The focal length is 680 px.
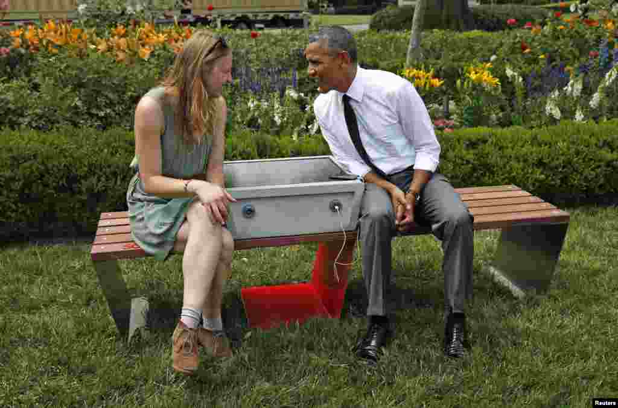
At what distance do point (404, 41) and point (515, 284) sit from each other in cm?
636

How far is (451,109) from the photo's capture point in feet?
18.3

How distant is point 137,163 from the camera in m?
2.86

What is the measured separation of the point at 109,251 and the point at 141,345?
44 centimetres

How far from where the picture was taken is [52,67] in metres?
5.11

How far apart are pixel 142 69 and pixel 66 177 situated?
4.58ft

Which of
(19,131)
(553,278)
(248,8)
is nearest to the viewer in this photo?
(553,278)

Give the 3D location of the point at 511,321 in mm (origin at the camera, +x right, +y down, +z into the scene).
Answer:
(912, 530, 3084)

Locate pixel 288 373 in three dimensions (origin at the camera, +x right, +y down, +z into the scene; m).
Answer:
(-0.08, 0.67, 2.71)

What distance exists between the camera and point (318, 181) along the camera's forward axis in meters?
3.37

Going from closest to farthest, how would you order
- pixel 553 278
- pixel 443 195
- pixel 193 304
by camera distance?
pixel 193 304
pixel 443 195
pixel 553 278

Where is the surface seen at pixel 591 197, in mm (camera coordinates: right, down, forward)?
(1978, -46, 4789)

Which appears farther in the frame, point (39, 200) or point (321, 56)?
point (39, 200)

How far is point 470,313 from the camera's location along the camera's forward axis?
10.5 ft

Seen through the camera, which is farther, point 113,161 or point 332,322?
point 113,161

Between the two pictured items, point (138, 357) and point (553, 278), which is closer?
point (138, 357)

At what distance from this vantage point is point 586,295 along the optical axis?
336 centimetres

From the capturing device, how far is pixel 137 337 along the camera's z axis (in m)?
2.94

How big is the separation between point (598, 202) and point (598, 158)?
41cm

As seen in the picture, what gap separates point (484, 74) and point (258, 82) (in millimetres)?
1839

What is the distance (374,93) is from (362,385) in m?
1.30

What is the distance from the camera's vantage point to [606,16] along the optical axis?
660 cm

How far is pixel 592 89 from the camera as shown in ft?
18.9
